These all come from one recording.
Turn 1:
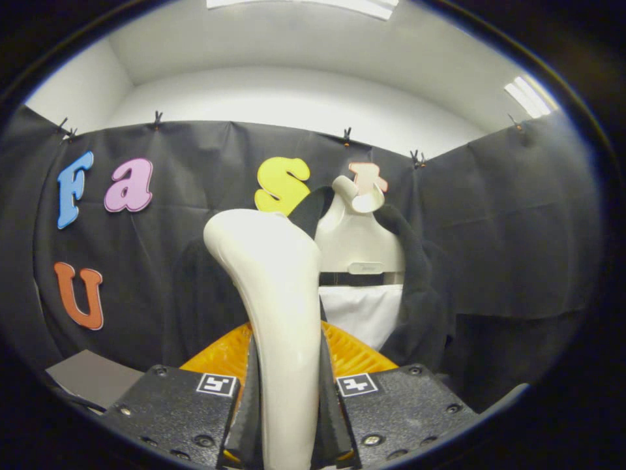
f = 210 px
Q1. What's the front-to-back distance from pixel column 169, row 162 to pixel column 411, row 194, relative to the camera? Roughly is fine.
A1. 0.37 metres

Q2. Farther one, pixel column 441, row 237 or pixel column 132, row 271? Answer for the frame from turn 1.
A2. pixel column 441, row 237

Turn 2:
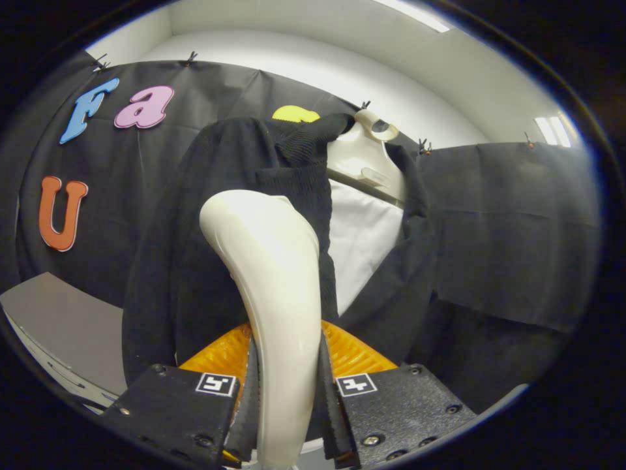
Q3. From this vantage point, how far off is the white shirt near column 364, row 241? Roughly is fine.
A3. 0.22 metres

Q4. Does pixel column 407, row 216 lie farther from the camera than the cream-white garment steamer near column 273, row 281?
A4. yes

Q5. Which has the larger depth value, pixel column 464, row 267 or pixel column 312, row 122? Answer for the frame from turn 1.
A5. pixel column 312, row 122

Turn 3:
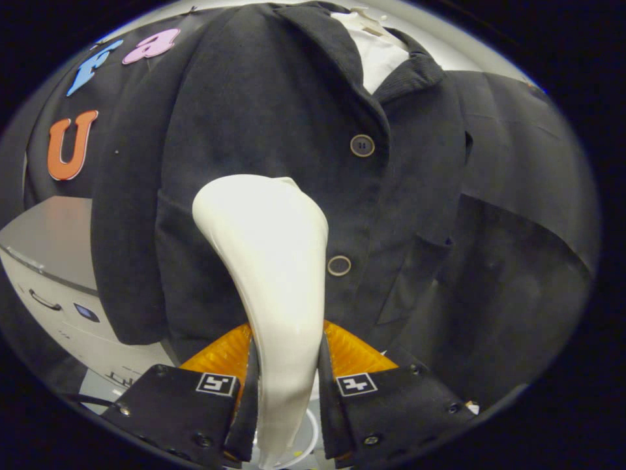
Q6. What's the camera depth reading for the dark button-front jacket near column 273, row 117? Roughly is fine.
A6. 0.14 metres

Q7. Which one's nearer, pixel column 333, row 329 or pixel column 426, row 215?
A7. pixel column 333, row 329

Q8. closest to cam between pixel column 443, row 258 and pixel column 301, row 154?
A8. pixel column 301, row 154

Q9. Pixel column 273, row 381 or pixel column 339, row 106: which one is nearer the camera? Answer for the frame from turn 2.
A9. pixel column 273, row 381

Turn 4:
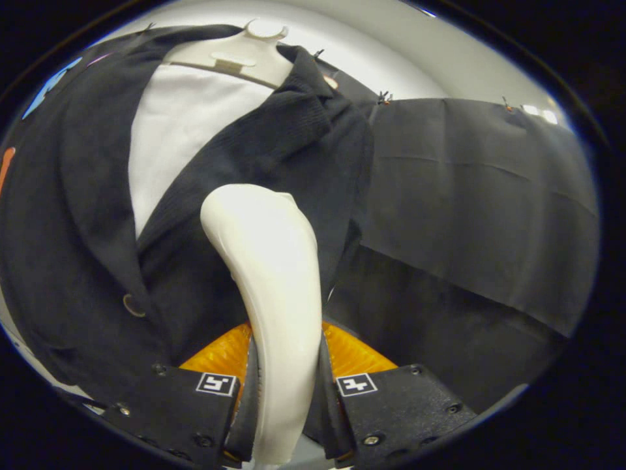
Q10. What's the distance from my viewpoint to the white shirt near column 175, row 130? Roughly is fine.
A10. 0.11 metres

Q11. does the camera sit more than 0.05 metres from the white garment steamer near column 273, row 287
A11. yes

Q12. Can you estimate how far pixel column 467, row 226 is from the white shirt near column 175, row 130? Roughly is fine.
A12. 0.60 metres

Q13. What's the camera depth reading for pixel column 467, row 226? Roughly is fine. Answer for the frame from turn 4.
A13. 0.43 metres

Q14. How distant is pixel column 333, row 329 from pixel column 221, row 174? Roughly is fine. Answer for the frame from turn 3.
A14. 0.15 metres

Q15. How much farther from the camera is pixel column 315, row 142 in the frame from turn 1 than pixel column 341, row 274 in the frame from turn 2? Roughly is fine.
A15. 0.56 metres

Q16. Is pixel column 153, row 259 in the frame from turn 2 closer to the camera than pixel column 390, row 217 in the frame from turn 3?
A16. yes

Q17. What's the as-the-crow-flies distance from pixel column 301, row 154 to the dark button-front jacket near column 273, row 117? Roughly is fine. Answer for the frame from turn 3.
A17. 0.04 metres

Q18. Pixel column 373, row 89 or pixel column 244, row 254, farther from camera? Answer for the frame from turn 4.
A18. pixel column 373, row 89

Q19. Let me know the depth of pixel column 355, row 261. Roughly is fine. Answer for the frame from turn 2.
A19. 0.22 metres

